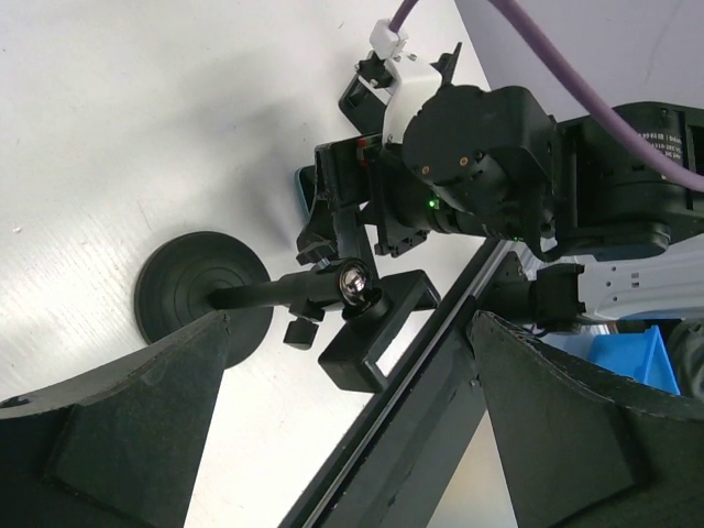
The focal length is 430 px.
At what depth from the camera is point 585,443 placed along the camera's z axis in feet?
0.248

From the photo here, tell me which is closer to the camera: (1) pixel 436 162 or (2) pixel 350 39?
(1) pixel 436 162

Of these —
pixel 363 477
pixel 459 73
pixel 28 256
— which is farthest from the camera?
pixel 459 73

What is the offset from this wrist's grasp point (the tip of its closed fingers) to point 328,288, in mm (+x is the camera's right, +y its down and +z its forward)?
(-12, -8, 70)

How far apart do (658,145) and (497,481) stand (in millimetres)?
514

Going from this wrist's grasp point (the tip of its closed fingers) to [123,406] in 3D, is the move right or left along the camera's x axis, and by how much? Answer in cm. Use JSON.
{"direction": "left", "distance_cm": 4.3}

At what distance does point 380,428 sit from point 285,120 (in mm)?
334

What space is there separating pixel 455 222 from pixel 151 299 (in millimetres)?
225

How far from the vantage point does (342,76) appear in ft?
1.579

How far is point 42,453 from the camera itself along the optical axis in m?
0.062

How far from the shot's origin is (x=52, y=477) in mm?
64

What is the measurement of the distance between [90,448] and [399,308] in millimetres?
166

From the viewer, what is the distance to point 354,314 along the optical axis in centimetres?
22.4

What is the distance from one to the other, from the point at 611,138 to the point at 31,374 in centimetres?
37.4

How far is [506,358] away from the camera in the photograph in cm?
11.5

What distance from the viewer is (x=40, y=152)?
28.3 centimetres

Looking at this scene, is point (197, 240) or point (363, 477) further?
point (363, 477)

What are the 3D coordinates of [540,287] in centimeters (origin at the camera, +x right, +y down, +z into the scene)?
(24.3, 2.2, 56.2)

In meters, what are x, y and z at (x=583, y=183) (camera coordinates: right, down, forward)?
(0.133, -0.051, 0.249)

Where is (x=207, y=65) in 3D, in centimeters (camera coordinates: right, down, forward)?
(-12.8, -17.8, 37.1)

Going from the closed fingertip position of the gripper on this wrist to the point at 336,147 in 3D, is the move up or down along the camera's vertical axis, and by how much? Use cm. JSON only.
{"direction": "up", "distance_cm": 10.4}

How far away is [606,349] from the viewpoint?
2.798 ft

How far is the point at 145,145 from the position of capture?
329mm

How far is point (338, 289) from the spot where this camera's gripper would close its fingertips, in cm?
6.8

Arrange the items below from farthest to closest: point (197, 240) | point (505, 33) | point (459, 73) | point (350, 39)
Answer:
point (505, 33) > point (459, 73) > point (350, 39) > point (197, 240)

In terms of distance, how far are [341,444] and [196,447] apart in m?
0.331

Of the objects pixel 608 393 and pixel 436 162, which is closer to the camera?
pixel 608 393
